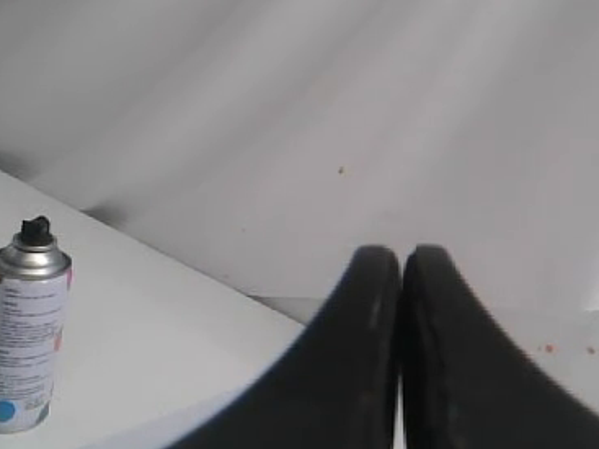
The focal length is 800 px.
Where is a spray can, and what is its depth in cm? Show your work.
Position in the image: (17, 335)
Edges: (2, 433), (39, 215)
Apparent size = √((39 − 2)² + (433 − 215)²) = 221 px
True size ≈ 17.1 cm
Depth = focal length × true size / apparent size = 800 × 17.1 / 221 = 61.9 cm
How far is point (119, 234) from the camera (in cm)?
101.4
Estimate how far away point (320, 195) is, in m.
0.86
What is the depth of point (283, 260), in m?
0.90
